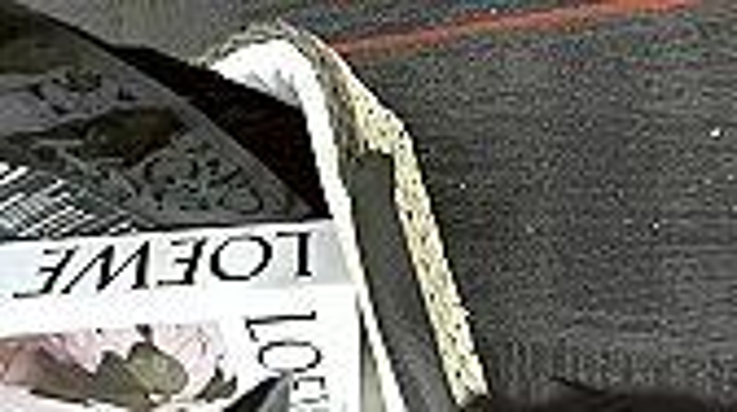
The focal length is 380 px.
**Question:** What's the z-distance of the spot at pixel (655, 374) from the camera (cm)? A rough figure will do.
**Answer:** 26

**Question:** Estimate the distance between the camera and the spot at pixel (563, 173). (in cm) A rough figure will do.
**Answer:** 29

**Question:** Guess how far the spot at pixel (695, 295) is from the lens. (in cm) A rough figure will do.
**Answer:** 26

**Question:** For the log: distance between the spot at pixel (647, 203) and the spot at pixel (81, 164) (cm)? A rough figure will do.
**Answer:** 34

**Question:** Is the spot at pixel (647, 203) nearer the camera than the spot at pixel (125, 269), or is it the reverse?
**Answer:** spot at pixel (125, 269)

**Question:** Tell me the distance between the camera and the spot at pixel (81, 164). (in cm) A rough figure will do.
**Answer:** 15

